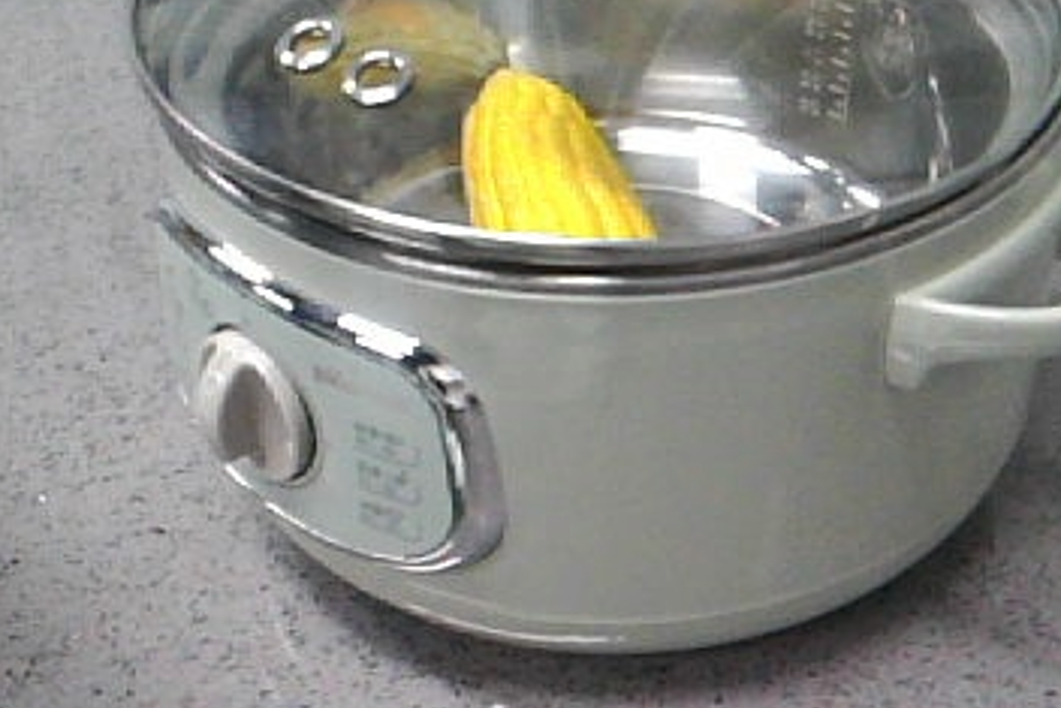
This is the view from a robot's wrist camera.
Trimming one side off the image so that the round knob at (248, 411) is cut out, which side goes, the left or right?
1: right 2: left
2
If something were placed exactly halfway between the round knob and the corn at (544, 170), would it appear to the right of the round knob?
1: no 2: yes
2
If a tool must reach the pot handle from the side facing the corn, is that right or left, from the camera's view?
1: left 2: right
1
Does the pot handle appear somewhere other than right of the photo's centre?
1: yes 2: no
2
